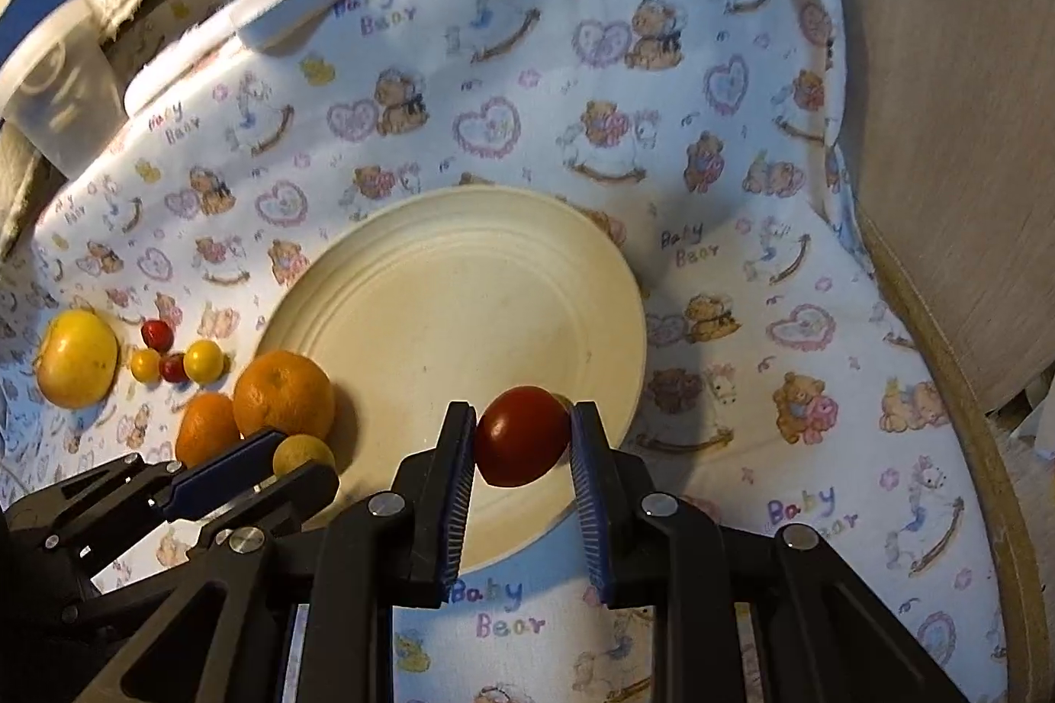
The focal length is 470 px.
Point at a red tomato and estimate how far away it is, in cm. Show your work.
Position in the image: (523, 432)
Endpoints: (491, 403), (546, 470)
Apparent span = sqrt((546 - 491)**2 + (470 - 403)**2) = 87 px
Real span ~ 2.3 cm
Distance = focal length * real span / apparent span = 470 * 2.3 / 87 = 12.4 cm
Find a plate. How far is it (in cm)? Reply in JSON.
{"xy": [468, 294], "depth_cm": 22.8}
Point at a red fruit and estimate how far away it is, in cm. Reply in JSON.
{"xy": [159, 335], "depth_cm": 27.6}
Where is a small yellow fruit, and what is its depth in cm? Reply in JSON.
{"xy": [299, 449], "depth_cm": 15.1}
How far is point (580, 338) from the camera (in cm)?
19.3
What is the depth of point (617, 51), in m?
0.197
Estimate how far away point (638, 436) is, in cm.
18.3
